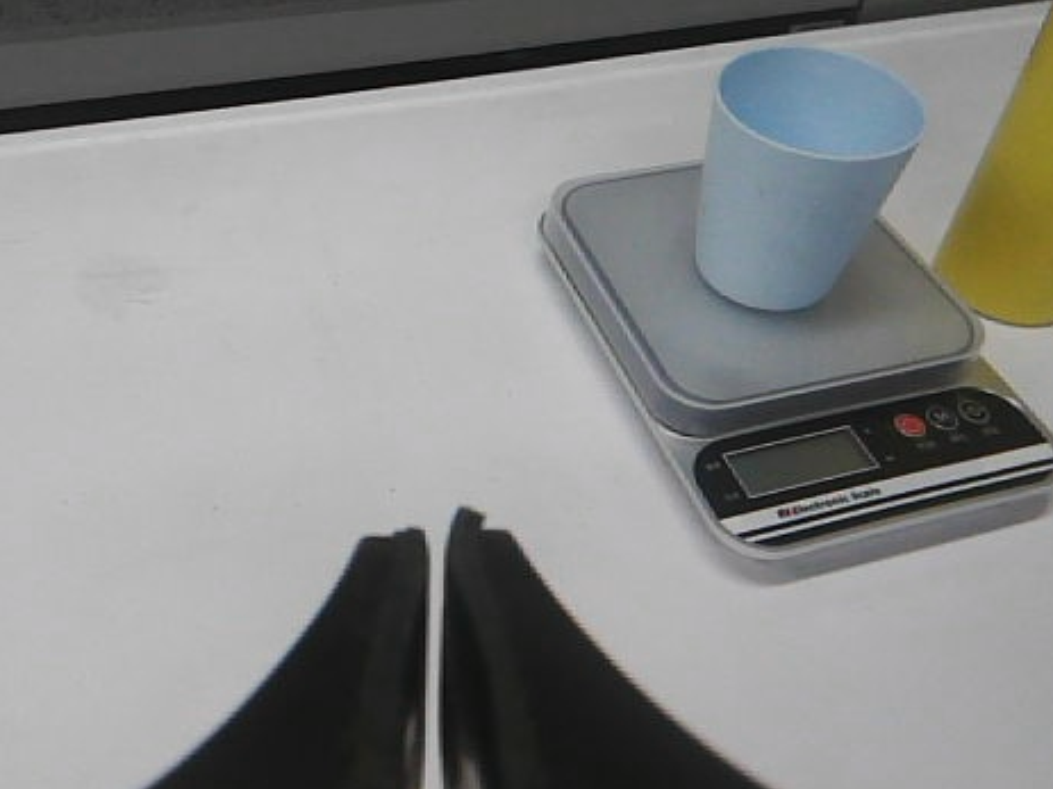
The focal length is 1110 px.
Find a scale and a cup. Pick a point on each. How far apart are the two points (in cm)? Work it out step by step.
Scale: at (838, 430), depth ≈ 42.5 cm
Cup: at (813, 126), depth ≈ 44.1 cm
Gap in the image plane ≈ 11.9 cm
Depth gap = 44.1 - 42.5 = 1.6 cm
Distance = √(gap in the image plane² + depth gap²) = √(11.9² + 1.6²) = 12.0 cm
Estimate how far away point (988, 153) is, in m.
0.501
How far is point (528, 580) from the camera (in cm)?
10.9
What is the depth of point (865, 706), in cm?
36.8
